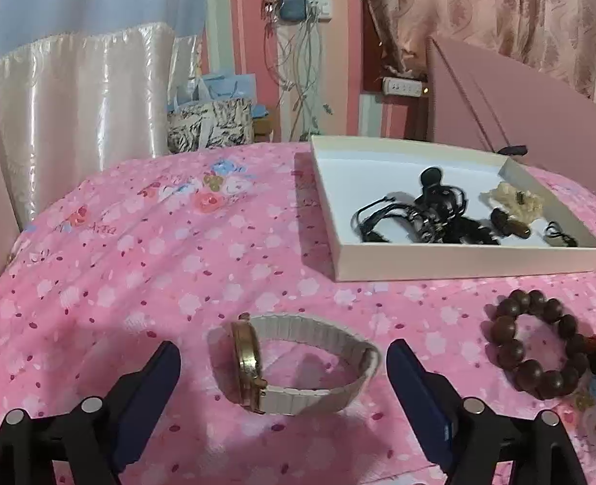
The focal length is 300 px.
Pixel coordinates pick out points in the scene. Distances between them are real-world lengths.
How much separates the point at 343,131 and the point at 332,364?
1040 mm

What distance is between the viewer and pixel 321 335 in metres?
0.16

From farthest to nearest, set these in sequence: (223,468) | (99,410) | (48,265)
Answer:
(48,265) → (223,468) → (99,410)

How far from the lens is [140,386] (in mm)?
73

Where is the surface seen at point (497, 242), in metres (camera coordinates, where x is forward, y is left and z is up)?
(0.235, -0.186, 0.004)

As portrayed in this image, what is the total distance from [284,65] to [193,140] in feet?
1.71

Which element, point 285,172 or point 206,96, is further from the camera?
point 206,96

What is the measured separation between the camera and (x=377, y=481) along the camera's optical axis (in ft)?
0.33

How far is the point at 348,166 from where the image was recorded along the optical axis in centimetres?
37.8

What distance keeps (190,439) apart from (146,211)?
22.2cm

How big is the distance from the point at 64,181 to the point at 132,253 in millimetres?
286

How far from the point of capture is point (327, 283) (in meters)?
0.21

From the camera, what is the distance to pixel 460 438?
6.0 cm

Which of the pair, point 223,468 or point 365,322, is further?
point 365,322

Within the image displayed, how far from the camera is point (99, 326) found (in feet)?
0.53

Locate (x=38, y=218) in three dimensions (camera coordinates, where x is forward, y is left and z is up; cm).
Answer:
(27.5, 32.7, 3.9)

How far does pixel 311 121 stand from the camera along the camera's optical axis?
40.64 inches

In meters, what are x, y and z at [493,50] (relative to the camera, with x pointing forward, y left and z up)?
(0.823, -0.782, 0.778)

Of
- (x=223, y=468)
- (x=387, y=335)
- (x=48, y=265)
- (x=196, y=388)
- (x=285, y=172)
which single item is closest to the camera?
(x=223, y=468)

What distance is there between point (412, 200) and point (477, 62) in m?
0.98

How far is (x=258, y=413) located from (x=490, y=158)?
18.82 inches

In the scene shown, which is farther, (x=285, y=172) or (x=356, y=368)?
(x=285, y=172)

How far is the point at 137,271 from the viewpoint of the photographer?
0.20m
